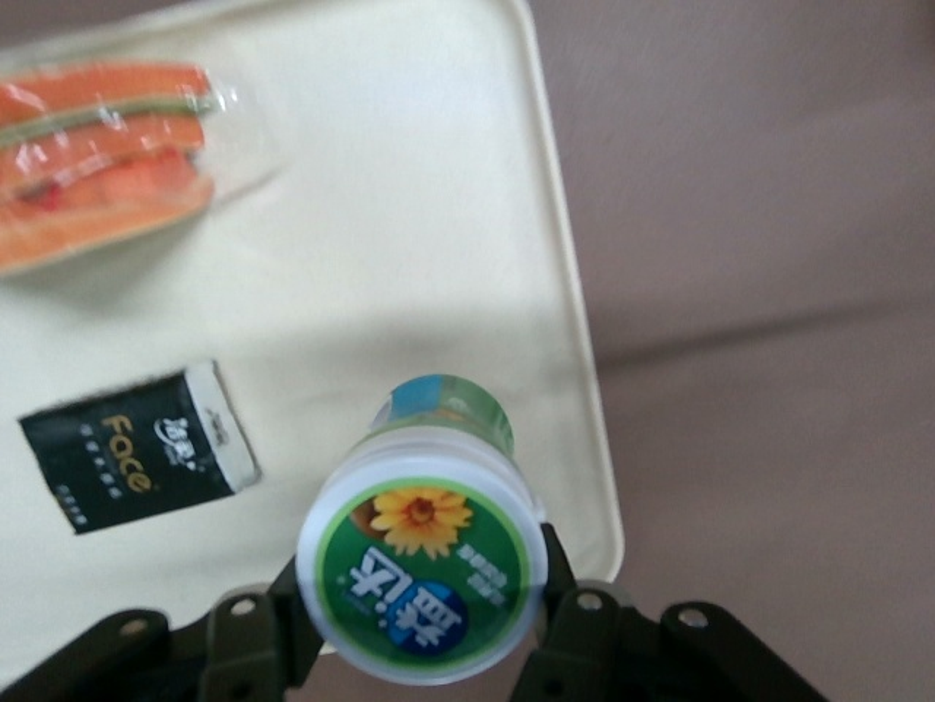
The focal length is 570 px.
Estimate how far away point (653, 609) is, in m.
0.26
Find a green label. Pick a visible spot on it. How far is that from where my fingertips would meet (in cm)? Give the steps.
Where the fingertips would meet: at (438, 545), depth: about 15.5 cm
Green label: at (424, 566), depth: about 11.8 cm
Forward = object depth - fingertip depth = 11.8 - 15.5 = -3.7 cm
Right of the fingertips: about -0.1 cm
Down from the fingertips: about -0.8 cm
Straight-line distance = sqrt(forward^2 + right^2 + down^2) = sqrt((-3.7)^2 + (-0.1)^2 + (-0.8)^2) = 3.8 cm
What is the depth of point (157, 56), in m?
0.21
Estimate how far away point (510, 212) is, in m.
0.22
